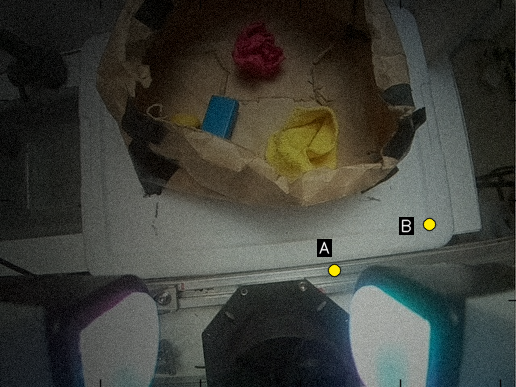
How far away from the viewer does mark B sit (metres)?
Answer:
0.288
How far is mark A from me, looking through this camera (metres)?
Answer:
0.285
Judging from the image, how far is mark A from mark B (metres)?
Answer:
0.120
